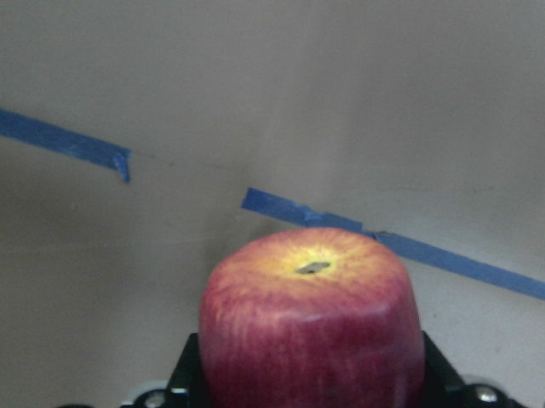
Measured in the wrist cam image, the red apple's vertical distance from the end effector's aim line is 1.8 cm up.
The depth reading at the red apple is 13.8 cm.
